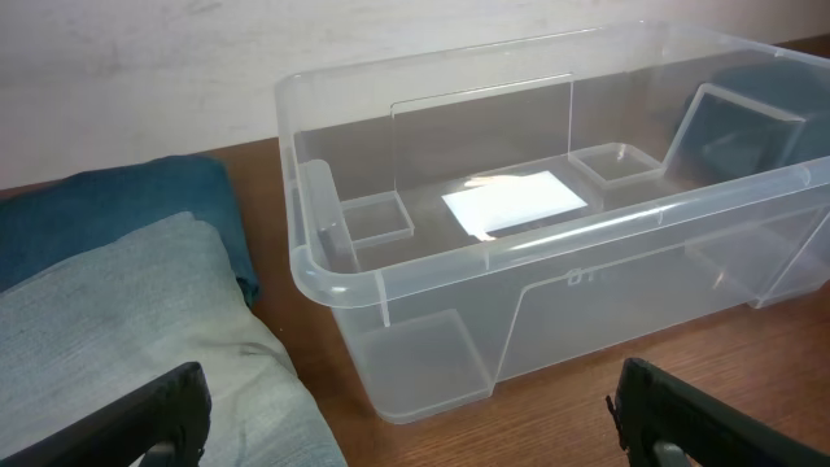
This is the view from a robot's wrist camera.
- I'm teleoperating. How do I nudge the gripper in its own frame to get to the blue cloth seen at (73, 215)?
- 29.1 centimetres left, 6.8 centimetres down and 25.1 centimetres forward.
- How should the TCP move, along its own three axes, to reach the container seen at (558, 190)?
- 14.6 centimetres right, 7.8 centimetres down and 34.3 centimetres forward.
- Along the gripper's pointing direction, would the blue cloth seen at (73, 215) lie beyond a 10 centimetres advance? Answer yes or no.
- Yes.
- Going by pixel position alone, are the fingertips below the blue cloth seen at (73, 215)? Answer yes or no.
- Yes.
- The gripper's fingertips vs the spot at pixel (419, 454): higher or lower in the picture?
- Higher.
